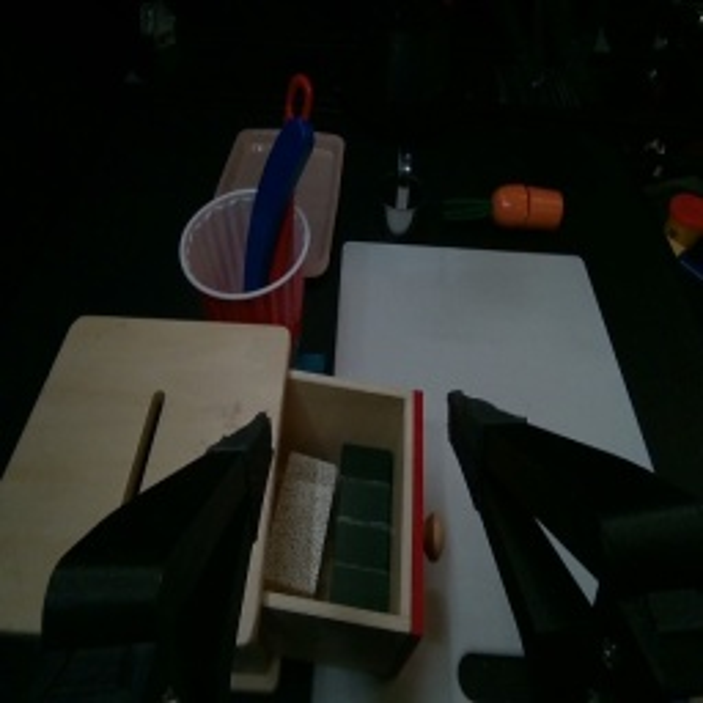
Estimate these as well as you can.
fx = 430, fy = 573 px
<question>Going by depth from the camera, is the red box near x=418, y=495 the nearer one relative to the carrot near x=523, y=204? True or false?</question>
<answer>True.</answer>
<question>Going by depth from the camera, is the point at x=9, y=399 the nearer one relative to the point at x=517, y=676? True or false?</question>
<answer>False.</answer>
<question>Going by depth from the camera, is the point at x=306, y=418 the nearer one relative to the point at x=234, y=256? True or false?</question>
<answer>True.</answer>
